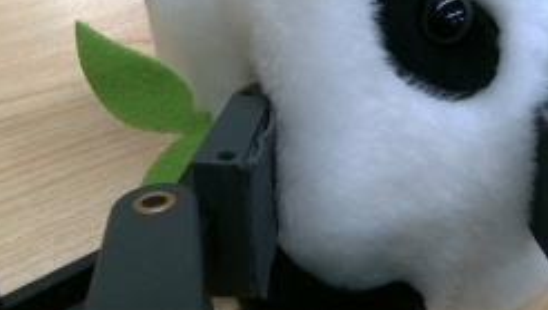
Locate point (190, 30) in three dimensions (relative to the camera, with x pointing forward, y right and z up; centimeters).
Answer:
(10.2, -1.7, 2.6)

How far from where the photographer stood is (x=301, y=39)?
0.244ft

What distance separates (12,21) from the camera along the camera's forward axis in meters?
0.184

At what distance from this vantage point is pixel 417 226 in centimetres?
7.8

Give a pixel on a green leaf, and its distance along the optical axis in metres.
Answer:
(139, 83), 0.123 metres

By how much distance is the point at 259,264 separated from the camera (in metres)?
0.077

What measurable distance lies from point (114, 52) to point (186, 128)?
0.082ft

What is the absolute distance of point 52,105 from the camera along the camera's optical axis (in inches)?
6.63

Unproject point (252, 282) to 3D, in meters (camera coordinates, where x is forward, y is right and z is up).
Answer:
(0.076, -0.003, -0.019)

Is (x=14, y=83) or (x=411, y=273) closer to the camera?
(x=411, y=273)

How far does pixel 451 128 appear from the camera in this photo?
0.073 m

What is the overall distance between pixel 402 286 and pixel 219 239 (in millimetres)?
33

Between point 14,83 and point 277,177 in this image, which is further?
point 14,83

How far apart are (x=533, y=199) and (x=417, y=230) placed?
0.021 meters

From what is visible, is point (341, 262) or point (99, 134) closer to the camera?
point (341, 262)

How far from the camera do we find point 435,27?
0.070 meters

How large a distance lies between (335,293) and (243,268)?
0.017 m

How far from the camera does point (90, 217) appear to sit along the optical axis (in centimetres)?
15.1
